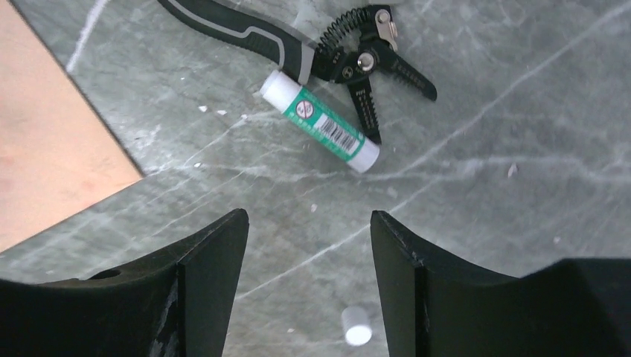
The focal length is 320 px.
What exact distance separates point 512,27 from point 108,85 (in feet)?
0.780

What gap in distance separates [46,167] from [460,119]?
0.257m

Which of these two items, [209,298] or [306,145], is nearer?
[209,298]

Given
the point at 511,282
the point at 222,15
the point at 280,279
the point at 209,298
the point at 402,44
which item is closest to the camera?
the point at 511,282

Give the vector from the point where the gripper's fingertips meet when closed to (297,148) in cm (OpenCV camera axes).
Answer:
(-0.9, -3.7, 5.5)

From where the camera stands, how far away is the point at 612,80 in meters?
0.208

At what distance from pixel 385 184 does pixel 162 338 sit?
17.0cm

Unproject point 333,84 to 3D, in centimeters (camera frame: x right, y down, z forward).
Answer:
(0.7, -5.5, 19.3)

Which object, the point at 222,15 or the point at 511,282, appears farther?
the point at 222,15

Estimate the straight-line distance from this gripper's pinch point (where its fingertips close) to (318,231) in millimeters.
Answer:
80

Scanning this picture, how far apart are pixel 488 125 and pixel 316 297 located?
0.172m

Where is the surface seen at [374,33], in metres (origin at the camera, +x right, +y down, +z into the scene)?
(0.030, -0.079, 0.178)

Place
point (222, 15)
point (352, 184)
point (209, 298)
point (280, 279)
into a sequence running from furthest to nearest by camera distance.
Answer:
point (280, 279)
point (352, 184)
point (222, 15)
point (209, 298)

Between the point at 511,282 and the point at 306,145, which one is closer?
the point at 511,282

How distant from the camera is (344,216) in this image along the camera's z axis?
0.734 feet

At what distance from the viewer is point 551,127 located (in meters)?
0.215

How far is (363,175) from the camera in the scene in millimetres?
215

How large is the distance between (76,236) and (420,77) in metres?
0.240

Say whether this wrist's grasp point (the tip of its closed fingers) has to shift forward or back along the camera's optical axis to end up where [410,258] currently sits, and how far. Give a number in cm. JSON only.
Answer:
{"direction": "back", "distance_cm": 6.2}

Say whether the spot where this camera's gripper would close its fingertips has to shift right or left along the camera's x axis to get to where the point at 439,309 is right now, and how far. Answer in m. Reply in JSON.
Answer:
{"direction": "right", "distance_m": 0.030}

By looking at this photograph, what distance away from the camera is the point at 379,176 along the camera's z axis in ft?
0.709

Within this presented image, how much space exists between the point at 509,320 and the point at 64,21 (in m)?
0.228

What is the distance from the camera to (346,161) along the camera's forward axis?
0.635ft

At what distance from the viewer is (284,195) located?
214mm

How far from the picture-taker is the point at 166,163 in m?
0.200

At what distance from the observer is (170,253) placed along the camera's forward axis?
94mm

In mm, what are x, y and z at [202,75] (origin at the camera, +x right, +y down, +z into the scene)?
(-68, -58, 184)
